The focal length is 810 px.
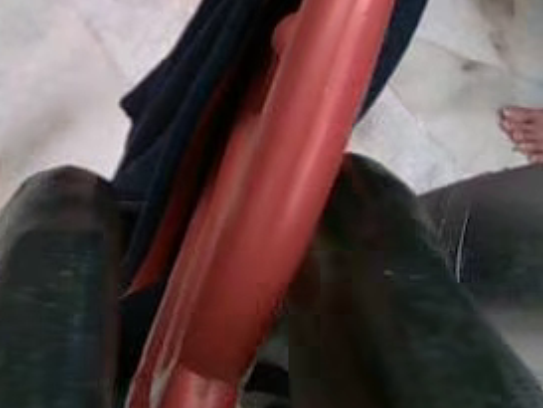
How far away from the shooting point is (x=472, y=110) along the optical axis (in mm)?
1402

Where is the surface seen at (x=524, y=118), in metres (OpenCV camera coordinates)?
(0.412, -0.144, 1.406)

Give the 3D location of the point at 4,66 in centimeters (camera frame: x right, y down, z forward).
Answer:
(-32.9, -17.0, 95.4)

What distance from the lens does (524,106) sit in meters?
1.45

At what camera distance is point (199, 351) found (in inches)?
3.14

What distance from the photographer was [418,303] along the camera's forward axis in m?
0.07

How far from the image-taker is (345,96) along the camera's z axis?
7.6 cm

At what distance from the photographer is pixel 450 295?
7.0 cm

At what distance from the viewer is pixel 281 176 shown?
7.5 cm

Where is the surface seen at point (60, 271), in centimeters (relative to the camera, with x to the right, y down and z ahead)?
(-1.8, 0.6, 6.6)

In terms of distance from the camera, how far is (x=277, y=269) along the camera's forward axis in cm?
7.7

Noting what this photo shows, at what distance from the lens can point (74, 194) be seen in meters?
0.08
